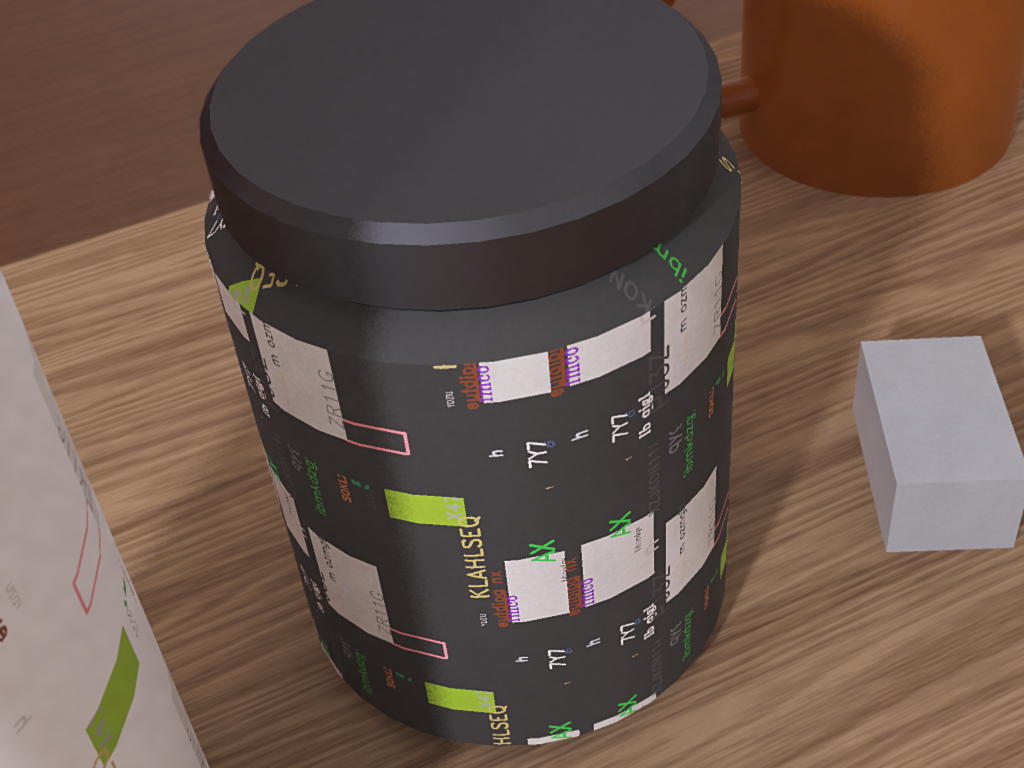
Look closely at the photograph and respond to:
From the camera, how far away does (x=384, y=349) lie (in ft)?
0.63

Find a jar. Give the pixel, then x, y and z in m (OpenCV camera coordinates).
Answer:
[487, 344], at (-0.003, -0.005, 0.189)

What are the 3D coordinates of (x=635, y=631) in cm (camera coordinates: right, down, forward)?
(2.2, 4.3, 24.0)

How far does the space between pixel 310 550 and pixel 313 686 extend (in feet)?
0.15

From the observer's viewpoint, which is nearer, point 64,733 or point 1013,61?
point 64,733

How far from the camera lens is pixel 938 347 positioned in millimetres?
301

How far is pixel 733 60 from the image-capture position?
0.44 metres

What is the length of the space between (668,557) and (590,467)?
3.5cm

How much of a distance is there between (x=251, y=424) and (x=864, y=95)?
17.8cm

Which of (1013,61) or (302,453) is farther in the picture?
(1013,61)

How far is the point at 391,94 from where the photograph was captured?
0.671 ft

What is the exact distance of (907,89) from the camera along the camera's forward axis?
354mm

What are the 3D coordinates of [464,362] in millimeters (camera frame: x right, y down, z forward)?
(-7, -3, 189)

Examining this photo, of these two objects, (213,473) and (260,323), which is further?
(213,473)

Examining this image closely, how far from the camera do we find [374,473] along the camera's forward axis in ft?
0.68

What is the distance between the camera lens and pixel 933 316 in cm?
34.0

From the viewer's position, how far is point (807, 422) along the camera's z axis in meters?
0.32

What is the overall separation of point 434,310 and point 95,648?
6.4 cm
